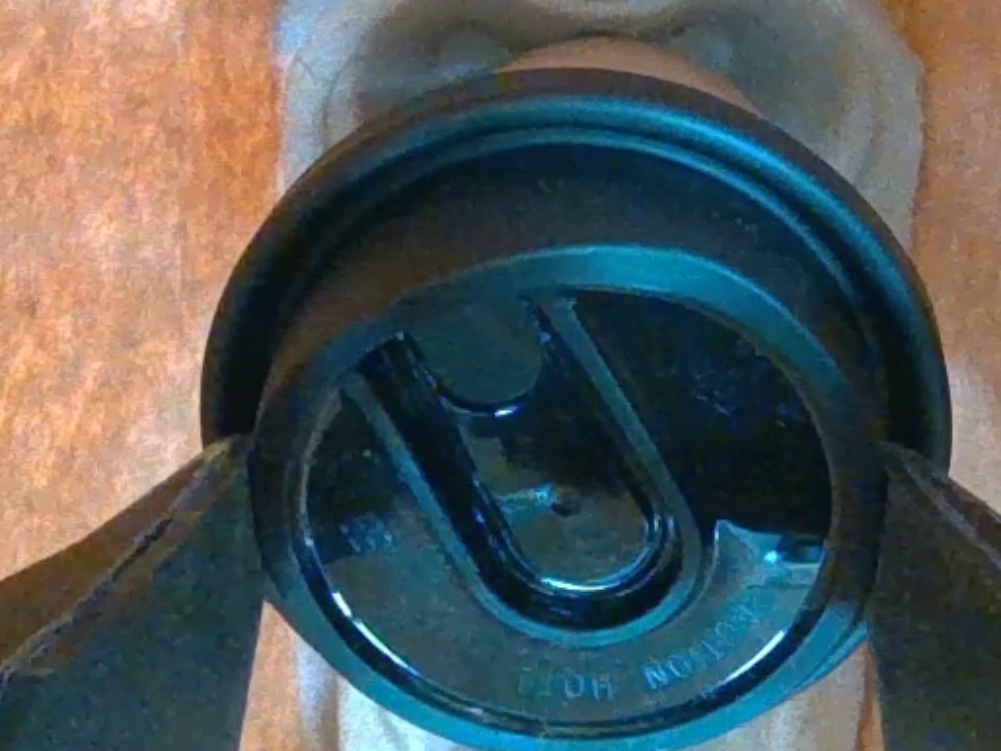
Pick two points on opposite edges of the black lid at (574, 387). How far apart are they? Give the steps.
Actual size ~ 7.9 cm
Endpoints: (449, 90), (719, 730)
Size in pixels = sqrt((719 - 449)**2 + (730 - 90)**2) = 695 px
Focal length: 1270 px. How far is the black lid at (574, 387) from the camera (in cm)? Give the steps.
Depth = focal length * actual size / size in pixels = 1270 * 7.9 / 695 = 14.4 cm
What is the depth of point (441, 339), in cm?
13.4
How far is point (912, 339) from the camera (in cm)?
13.9
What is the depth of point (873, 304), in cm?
13.8
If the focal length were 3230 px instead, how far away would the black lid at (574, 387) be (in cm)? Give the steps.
Depth = focal length * actual size / size in pixels = 3230 * 7.9 / 695 = 36.7 cm
